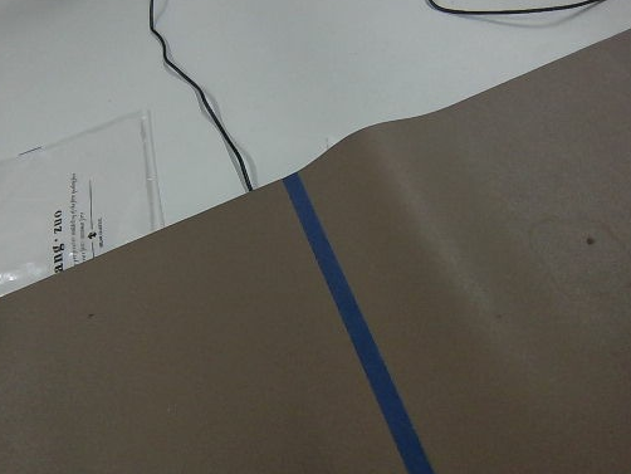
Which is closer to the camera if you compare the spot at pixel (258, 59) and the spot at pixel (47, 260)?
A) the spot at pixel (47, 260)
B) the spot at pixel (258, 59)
A) the spot at pixel (47, 260)
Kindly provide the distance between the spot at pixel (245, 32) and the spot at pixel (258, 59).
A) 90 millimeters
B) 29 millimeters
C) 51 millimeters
C) 51 millimeters
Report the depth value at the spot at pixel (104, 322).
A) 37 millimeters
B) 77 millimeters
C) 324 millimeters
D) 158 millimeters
C) 324 millimeters
